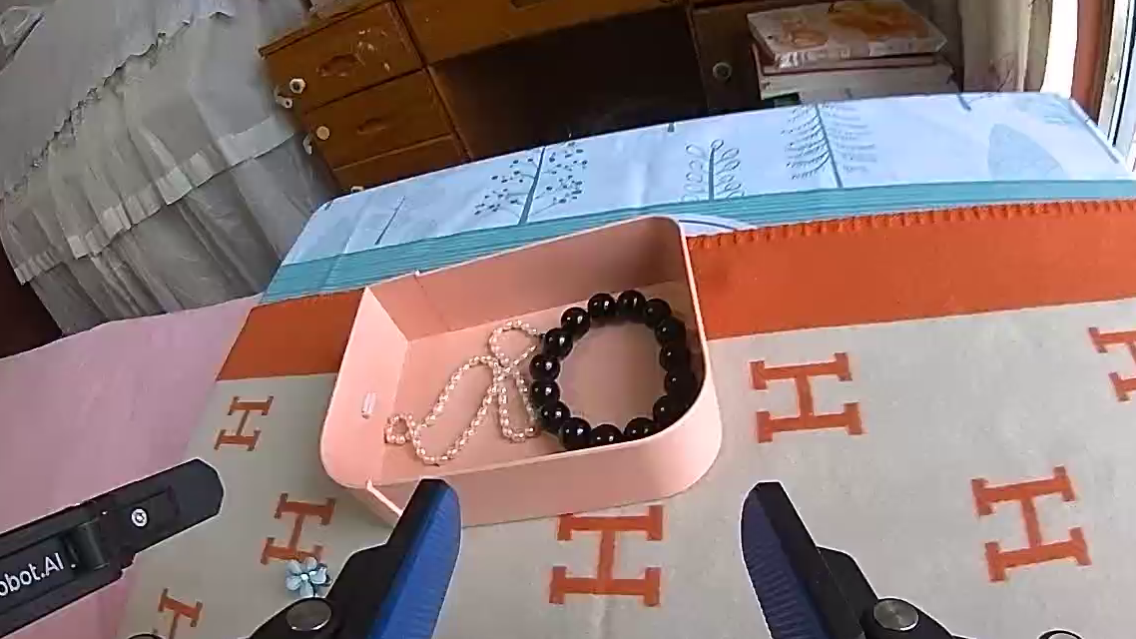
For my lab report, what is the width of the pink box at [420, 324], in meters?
0.181 m wide.

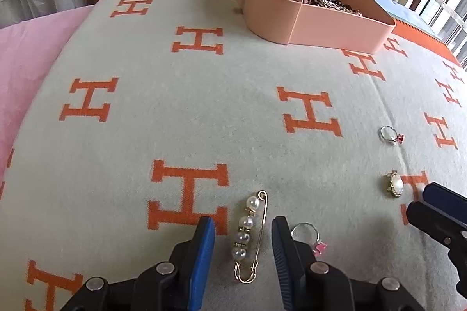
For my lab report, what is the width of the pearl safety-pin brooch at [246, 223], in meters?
0.015 m wide.

